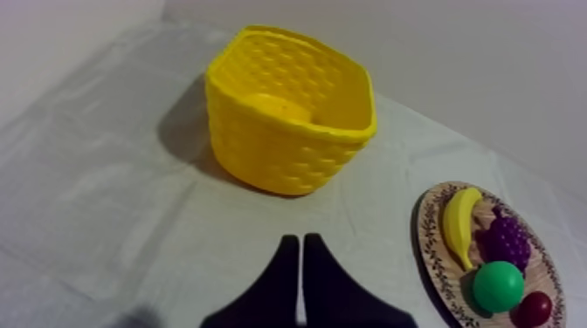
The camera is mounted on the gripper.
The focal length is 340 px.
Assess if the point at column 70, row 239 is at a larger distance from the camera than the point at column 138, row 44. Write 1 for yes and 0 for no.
0
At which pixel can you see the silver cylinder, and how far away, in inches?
No silver cylinder in view.
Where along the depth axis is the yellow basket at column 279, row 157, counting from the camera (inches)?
14.3
